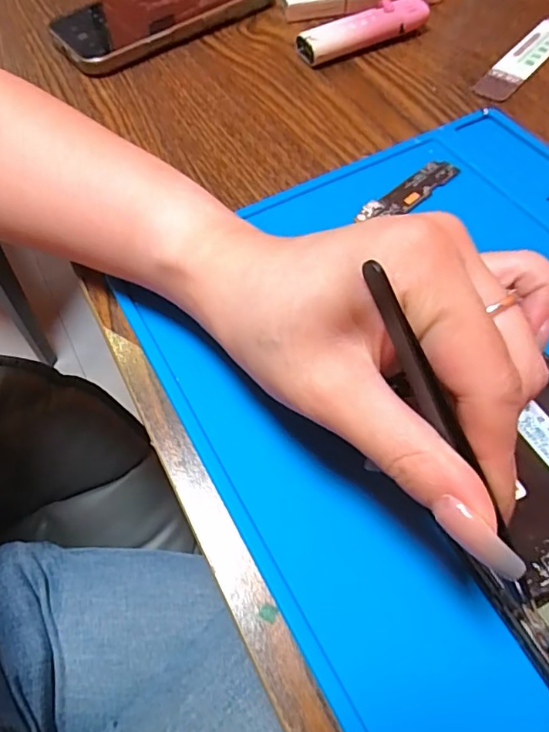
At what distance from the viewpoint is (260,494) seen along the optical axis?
0.606 ft

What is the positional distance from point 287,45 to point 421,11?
83 millimetres

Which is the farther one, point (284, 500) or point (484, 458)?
point (284, 500)

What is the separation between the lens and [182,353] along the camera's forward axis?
8.41 inches

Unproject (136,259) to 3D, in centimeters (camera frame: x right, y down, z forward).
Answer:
(-5.3, -4.1, 19.3)

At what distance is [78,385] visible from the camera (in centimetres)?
48.8

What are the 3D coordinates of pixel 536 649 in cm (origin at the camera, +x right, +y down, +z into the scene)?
(7.3, 8.1, 15.9)

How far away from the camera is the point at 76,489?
494mm

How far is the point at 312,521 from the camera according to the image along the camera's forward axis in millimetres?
180

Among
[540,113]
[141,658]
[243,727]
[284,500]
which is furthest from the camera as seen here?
[141,658]

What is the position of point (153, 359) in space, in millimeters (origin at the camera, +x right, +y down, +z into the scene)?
(-51, -3, 212)

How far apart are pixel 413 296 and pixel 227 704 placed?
0.243 metres

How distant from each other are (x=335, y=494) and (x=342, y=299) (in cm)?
7.7

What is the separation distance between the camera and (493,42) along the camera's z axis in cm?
34.0

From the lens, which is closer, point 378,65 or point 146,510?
point 378,65

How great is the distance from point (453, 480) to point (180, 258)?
0.364ft

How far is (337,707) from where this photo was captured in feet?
0.504

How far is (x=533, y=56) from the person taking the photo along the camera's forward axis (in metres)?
0.328

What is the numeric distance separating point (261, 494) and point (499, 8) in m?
0.372

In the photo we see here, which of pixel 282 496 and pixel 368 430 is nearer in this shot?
pixel 368 430

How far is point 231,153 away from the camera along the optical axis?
0.285 m

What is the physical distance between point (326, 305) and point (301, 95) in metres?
0.224

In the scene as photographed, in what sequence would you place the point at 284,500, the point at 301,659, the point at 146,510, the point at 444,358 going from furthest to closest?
the point at 146,510
the point at 284,500
the point at 301,659
the point at 444,358
